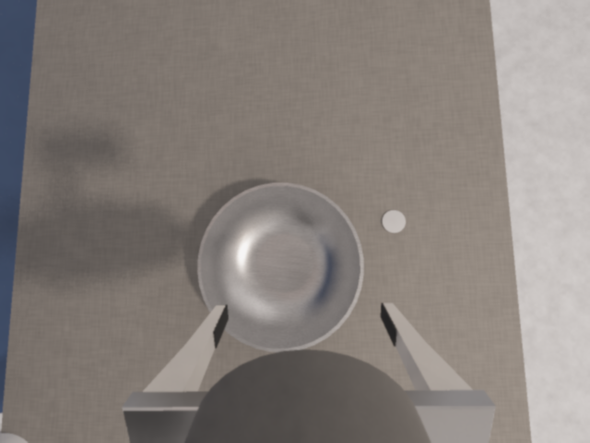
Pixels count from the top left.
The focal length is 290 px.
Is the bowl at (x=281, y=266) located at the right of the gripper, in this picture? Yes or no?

No

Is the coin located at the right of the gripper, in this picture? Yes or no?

Yes

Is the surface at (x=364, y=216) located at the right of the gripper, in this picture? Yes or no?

Yes

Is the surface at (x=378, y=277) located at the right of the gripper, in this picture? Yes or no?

Yes

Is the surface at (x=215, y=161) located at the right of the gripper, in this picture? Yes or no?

No

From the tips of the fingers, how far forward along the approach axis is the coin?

16.8 cm

